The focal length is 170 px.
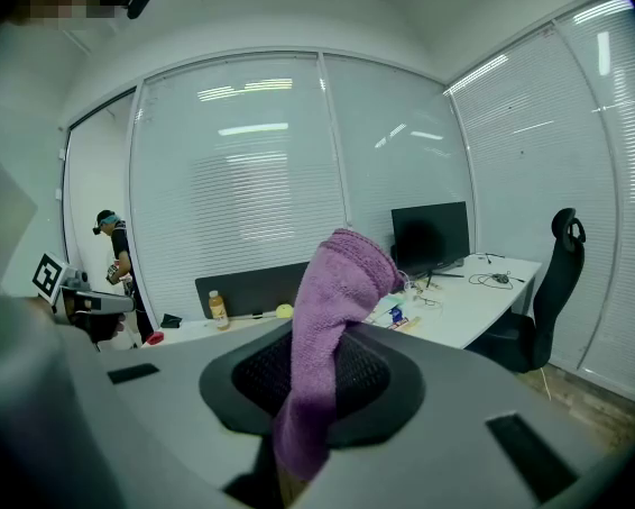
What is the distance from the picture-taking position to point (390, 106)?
86.4 cm

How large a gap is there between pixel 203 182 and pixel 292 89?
0.748 m

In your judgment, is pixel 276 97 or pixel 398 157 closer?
pixel 276 97

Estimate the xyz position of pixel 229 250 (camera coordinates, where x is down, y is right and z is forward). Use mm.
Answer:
(-18, -448, 808)

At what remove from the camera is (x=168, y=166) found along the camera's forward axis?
0.667m

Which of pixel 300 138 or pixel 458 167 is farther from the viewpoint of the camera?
pixel 458 167

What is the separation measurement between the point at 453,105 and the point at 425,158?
81.9 centimetres

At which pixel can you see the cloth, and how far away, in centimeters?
(329, 336), 9.1 centimeters

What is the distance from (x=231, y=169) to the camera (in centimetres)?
75.0

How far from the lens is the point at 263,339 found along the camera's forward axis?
0.083 m

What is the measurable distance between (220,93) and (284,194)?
74.6 centimetres

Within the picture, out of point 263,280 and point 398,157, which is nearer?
point 263,280

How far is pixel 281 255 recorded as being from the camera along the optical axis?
869 millimetres

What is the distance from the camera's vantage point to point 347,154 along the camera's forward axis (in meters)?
0.857

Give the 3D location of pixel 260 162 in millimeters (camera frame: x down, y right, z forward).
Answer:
(-470, -294, 775)

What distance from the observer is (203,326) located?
762 millimetres

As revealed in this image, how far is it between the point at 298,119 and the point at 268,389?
1077 mm

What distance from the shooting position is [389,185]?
937 mm
